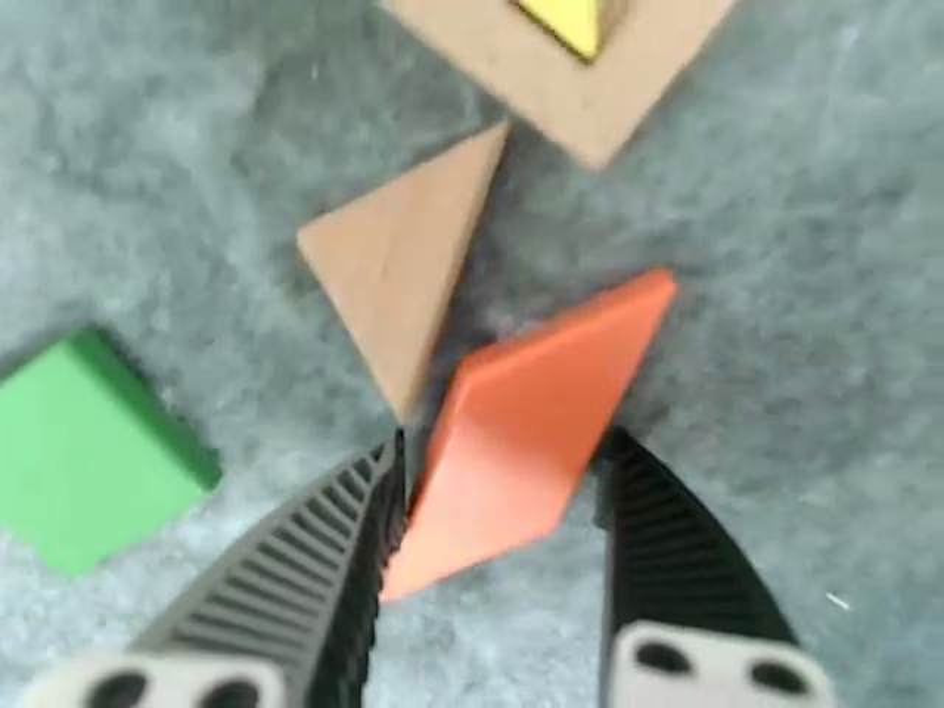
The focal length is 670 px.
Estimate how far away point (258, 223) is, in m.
0.10
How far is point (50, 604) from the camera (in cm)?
13.0
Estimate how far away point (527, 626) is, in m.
0.13
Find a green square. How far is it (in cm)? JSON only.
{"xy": [89, 450], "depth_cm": 10.8}
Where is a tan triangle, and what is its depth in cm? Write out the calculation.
Pixel: (401, 258)
Endpoints: (310, 222), (459, 274)
Size in the image = sqrt((459 - 310)**2 + (274 - 222)**2) = 158 px
Real size ~ 2.2 cm
Distance from the camera = focal length * real size / size in the image = 670 * 2.2 / 158 = 9.3 cm
